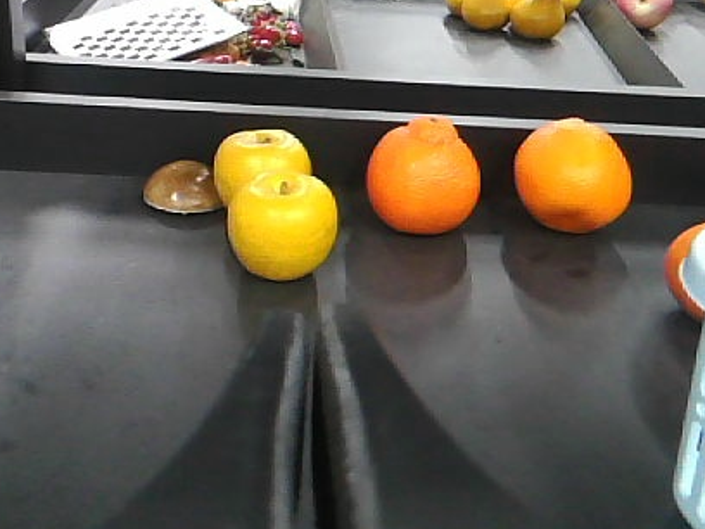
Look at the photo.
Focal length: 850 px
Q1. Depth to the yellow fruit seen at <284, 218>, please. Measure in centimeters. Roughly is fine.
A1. 62 centimeters

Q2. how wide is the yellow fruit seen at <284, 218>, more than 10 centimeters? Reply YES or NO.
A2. NO

